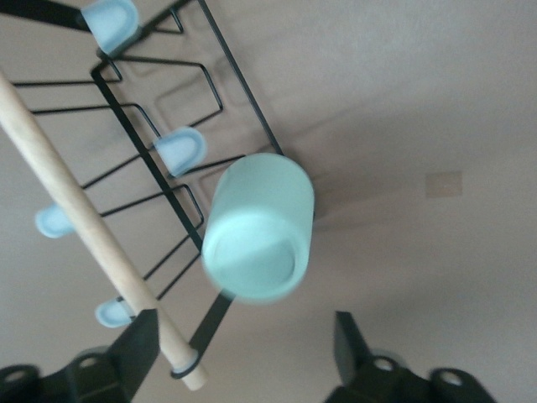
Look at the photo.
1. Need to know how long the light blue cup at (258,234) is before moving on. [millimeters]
97
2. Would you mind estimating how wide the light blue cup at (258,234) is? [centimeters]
5.8
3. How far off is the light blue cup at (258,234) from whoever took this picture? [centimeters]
16.9
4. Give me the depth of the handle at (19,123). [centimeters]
15.6
